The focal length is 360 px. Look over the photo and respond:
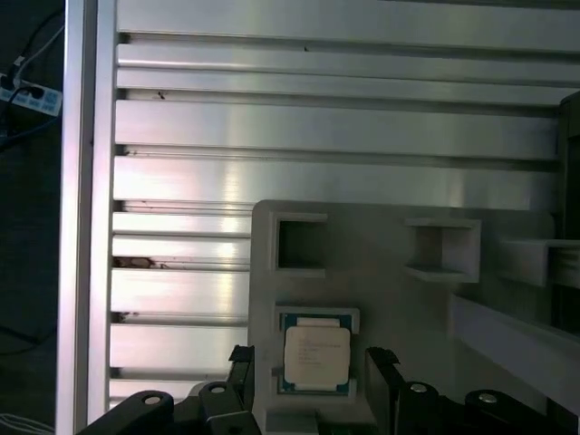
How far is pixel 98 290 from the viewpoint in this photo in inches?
9.95

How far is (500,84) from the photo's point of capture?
0.260m

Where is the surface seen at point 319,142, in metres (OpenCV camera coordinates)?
(0.021, -0.057, 0.256)

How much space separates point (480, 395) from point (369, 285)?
5.87 inches

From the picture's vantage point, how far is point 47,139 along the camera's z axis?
1041 millimetres

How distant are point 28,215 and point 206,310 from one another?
107.1 centimetres

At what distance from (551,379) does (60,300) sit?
295 mm

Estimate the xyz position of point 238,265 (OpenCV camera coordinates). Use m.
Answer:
(-0.036, 0.031, 0.256)

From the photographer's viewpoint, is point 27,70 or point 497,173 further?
point 27,70

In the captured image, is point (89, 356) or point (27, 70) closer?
point (89, 356)

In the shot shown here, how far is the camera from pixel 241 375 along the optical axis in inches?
4.64

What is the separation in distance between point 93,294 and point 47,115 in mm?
1032

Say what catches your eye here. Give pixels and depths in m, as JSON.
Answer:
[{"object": "cpu", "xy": [317, 354], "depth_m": 0.236}]

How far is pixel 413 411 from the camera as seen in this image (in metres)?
0.095

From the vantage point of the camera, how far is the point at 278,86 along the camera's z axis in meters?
0.255

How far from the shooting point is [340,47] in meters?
0.258

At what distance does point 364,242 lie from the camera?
0.251 m

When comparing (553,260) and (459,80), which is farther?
(459,80)
